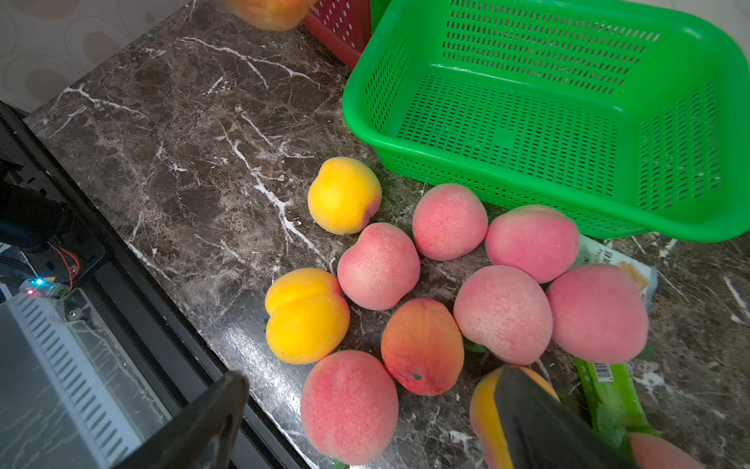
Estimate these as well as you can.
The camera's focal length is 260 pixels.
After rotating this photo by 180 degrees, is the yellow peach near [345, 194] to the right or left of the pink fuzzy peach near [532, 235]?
right
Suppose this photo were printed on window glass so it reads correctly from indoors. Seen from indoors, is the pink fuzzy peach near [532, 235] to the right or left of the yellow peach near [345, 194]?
right
